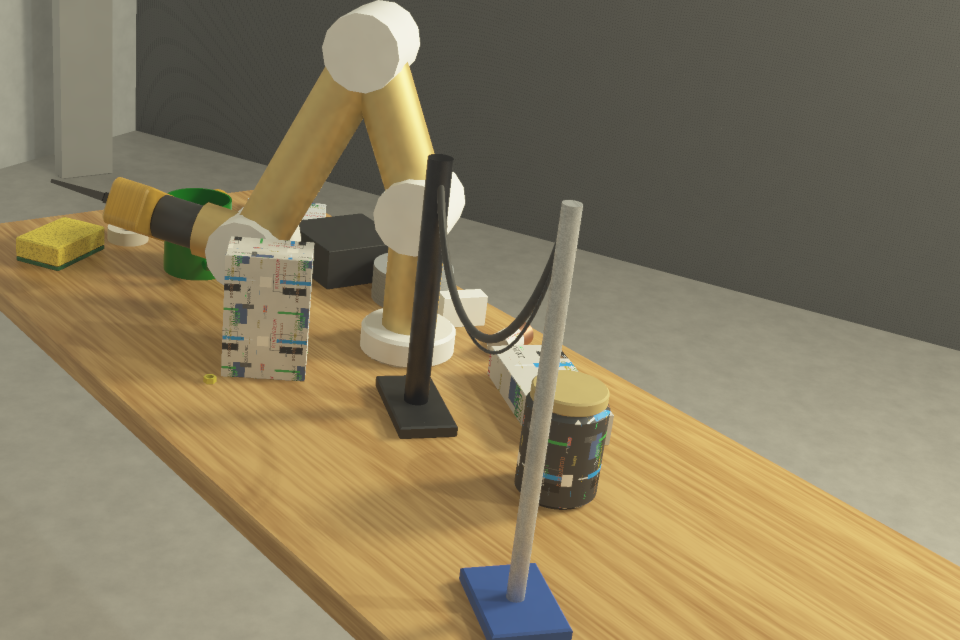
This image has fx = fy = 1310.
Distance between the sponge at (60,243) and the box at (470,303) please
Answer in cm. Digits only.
56
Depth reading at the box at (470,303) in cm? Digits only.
172
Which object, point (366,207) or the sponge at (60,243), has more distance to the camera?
point (366,207)
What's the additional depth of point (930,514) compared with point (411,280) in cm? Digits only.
145
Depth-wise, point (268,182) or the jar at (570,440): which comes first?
jar at (570,440)
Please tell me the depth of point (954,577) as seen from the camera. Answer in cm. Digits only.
130
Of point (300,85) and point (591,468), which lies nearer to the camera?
point (591,468)
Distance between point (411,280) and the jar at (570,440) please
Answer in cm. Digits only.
37
